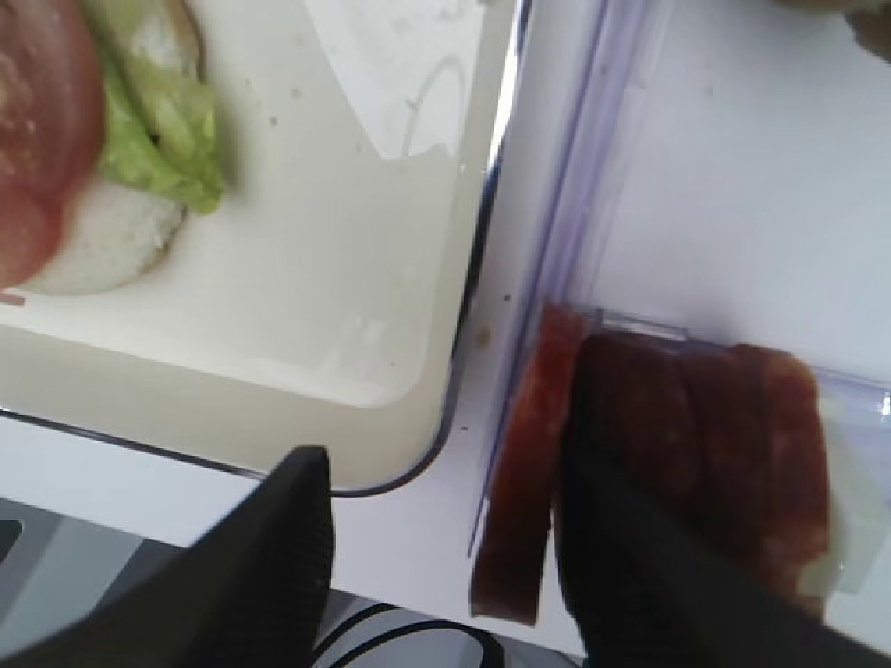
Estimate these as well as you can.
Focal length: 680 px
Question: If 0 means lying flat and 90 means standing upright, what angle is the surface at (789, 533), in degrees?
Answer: Roughly 35°

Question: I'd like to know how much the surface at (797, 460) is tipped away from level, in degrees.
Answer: Roughly 55°

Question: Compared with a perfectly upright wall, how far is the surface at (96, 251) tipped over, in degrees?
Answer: Roughly 79°

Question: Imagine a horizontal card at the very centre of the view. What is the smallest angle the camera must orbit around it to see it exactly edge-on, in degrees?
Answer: Roughly 62°

